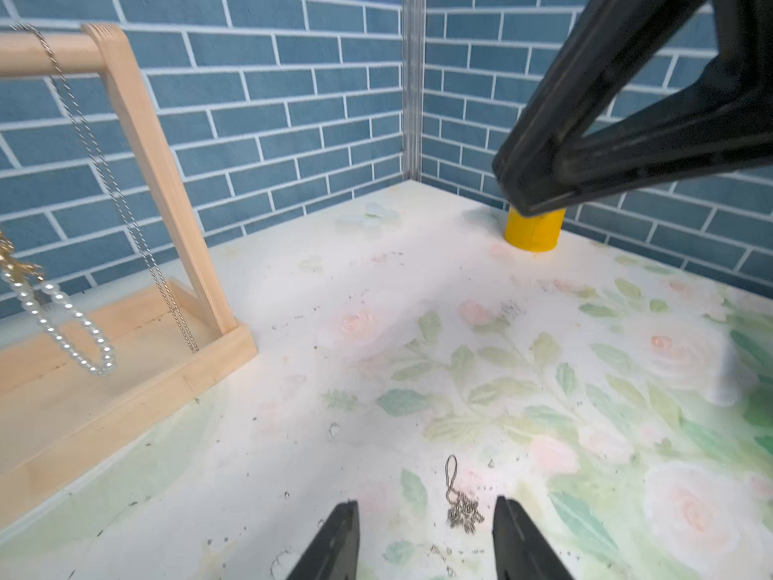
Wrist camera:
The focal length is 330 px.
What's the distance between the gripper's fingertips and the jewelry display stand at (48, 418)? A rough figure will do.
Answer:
About 38 cm
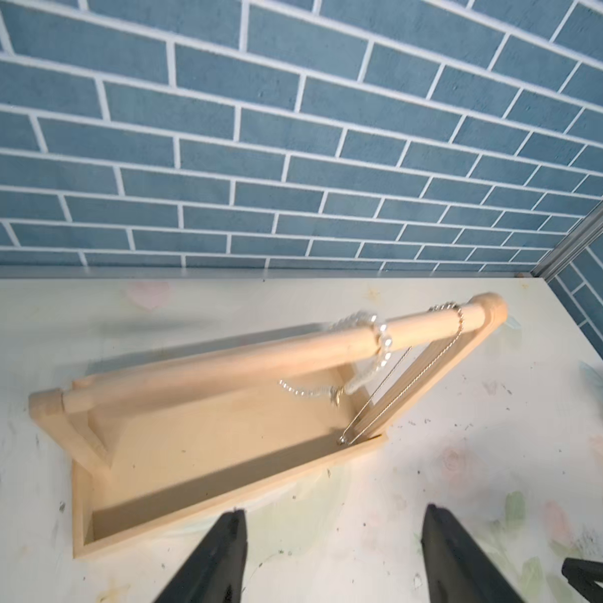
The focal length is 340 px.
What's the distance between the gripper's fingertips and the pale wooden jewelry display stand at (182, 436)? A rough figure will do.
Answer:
About 31 cm
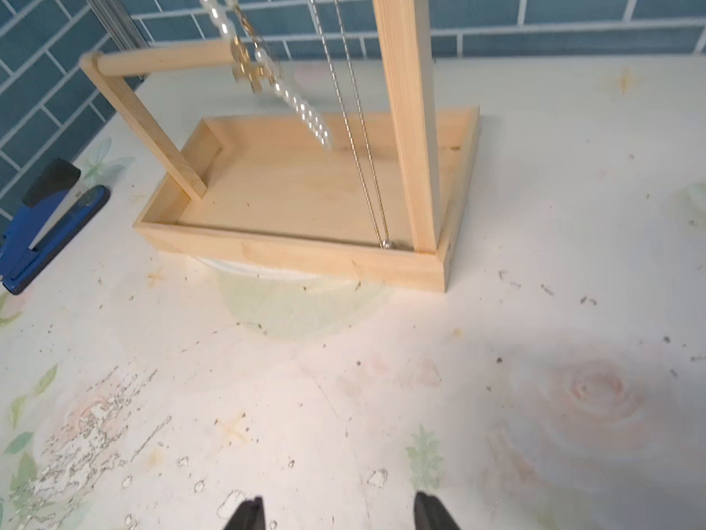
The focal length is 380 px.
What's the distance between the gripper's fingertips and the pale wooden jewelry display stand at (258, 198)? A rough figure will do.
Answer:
About 35 cm
